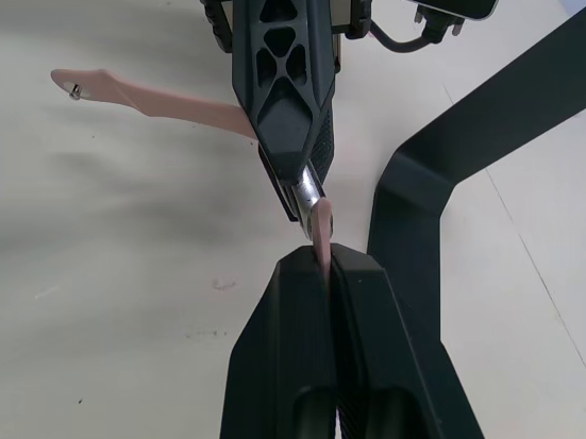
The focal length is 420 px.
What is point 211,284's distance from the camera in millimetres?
182

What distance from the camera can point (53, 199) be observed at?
0.164 m

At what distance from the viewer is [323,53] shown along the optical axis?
0.107 m

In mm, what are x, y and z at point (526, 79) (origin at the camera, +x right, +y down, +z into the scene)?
(113, -68, 204)

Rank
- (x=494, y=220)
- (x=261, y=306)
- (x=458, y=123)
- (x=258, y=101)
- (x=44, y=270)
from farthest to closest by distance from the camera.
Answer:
1. (x=494, y=220)
2. (x=458, y=123)
3. (x=44, y=270)
4. (x=258, y=101)
5. (x=261, y=306)

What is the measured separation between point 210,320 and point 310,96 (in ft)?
0.360

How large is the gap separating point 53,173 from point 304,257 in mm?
135

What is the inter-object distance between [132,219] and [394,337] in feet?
0.466

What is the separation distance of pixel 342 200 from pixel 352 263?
17.1 cm

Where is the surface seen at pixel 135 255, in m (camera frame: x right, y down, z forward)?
(-0.065, 0.015, 0.171)

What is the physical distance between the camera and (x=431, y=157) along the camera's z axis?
0.266 metres

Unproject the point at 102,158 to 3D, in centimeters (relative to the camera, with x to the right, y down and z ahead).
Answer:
(-8.5, -2.7, 18.1)

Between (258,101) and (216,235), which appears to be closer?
(258,101)

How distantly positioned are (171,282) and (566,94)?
205 mm

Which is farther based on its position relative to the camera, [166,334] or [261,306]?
[166,334]

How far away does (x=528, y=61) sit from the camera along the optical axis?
0.195 metres

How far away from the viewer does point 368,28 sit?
0.148 meters

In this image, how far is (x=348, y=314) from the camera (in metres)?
0.068

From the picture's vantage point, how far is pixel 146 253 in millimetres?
174

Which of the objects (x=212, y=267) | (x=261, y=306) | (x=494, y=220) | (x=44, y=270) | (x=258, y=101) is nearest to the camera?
(x=261, y=306)

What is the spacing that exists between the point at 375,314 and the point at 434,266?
0.676ft

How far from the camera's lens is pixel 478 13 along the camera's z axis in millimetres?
168

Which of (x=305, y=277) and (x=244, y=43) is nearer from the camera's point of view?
(x=305, y=277)
